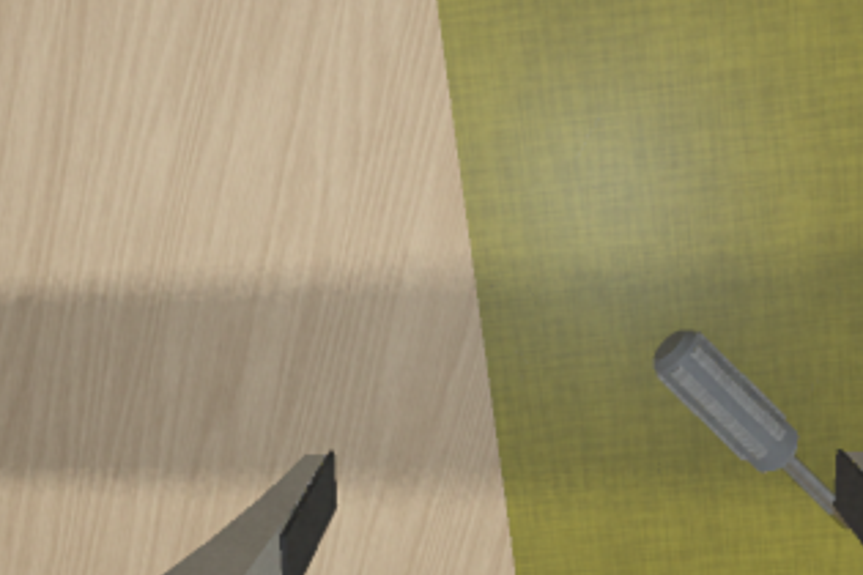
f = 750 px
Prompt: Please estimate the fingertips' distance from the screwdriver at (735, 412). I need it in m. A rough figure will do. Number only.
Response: 0.14

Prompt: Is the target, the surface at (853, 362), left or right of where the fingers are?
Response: right

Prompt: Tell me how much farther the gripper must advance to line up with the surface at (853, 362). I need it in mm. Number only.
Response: 138

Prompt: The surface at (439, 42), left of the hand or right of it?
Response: left

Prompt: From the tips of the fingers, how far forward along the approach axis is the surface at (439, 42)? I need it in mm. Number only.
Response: 145

